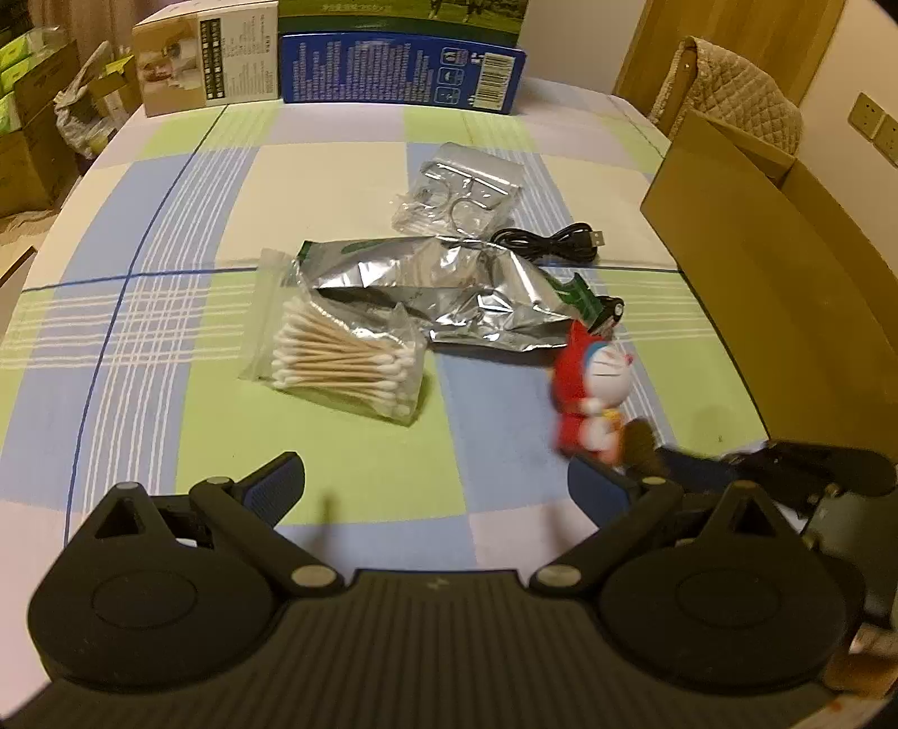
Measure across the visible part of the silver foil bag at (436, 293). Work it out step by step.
True span ~ 6.0 cm
Endpoints: (431, 341), (443, 238)
Span in the image = sqrt((443 - 431)**2 + (341 - 238)**2) = 104 px
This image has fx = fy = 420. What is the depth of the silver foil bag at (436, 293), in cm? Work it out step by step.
Distance = focal length * true span / span in the image = 420 * 6.0 / 104 = 24.2 cm
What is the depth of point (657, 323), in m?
0.292
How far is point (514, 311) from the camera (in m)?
0.236
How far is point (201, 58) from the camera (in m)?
0.325
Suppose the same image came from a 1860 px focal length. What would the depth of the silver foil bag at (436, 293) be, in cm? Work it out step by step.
Distance = focal length * true span / span in the image = 1860 * 6.0 / 104 = 107.3 cm
